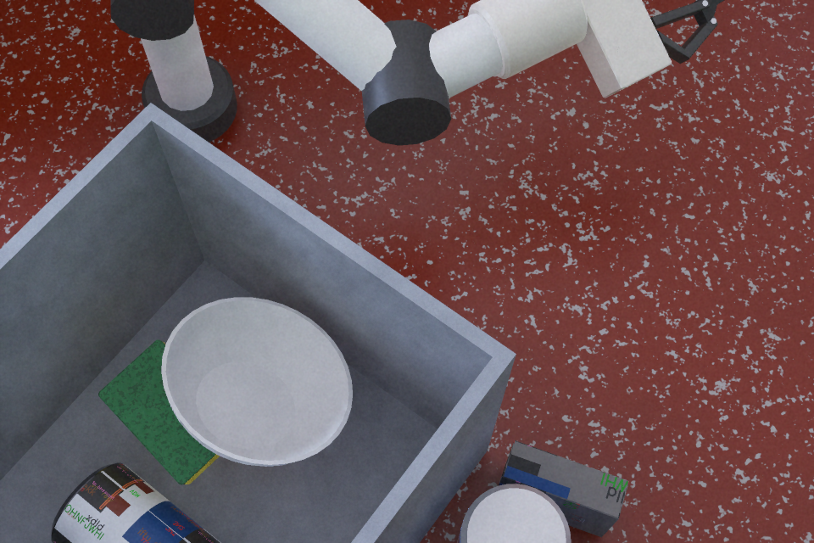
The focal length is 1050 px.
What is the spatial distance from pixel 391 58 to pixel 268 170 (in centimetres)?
23.8

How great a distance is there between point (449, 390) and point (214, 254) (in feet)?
0.805

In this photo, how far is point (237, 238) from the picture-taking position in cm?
78.7

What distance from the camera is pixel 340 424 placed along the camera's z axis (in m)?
0.724

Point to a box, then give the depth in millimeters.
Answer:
(568, 487), 753 millimeters

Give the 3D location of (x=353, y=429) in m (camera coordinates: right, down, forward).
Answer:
(-0.043, 0.127, 0.838)

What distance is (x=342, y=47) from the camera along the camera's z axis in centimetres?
73.9

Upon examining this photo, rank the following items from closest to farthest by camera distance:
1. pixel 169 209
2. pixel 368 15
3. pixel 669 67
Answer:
pixel 368 15 → pixel 169 209 → pixel 669 67

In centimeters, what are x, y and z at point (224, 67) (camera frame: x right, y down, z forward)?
(-16.6, -18.5, 95.0)

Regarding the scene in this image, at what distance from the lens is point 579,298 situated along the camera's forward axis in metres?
0.892

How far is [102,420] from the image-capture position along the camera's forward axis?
83.9 cm

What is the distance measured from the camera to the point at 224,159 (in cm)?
69.1

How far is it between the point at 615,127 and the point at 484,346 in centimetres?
40.0

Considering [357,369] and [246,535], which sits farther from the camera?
[357,369]

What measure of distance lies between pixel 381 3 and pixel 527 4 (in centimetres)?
29.6

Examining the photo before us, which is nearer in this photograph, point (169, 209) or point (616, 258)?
point (169, 209)

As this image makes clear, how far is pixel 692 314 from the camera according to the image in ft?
2.908

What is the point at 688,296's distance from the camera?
89.3cm
